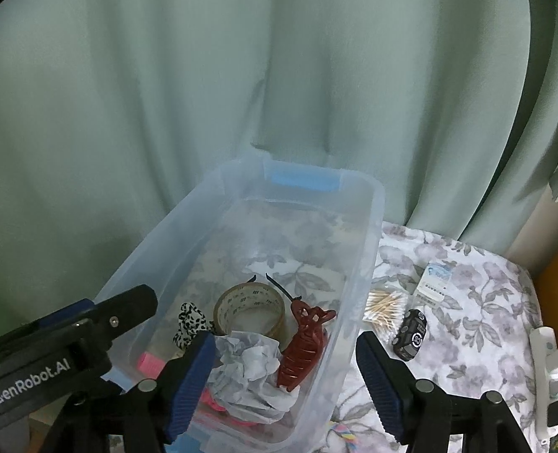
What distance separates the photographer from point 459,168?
0.999 ft

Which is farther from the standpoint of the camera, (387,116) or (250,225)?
(250,225)

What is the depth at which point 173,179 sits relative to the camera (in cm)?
44.7

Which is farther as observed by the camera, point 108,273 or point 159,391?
point 108,273

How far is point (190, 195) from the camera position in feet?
0.94

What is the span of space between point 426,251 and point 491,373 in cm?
24.2

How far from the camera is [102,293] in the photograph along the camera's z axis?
18.6cm

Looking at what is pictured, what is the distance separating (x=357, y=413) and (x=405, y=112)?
0.40m

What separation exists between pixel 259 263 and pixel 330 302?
13.4 cm

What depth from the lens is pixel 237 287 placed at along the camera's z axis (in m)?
0.32

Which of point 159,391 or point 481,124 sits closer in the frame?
point 159,391

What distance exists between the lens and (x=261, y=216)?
384 millimetres

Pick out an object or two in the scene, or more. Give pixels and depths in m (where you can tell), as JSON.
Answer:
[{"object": "small black toy car", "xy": [413, 335], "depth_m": 0.262}, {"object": "white card", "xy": [436, 279], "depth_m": 0.328}, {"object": "tape roll", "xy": [249, 310], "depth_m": 0.344}, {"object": "clear plastic container", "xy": [367, 264]}, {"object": "white power strip", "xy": [545, 373]}]

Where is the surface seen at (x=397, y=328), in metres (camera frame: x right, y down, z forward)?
(0.155, 0.128, 0.289)

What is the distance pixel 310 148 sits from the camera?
410 millimetres

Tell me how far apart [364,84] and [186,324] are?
0.36 m

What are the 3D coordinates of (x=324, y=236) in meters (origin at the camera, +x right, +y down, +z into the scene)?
(0.079, 0.017, 0.448)

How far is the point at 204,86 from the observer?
327 mm
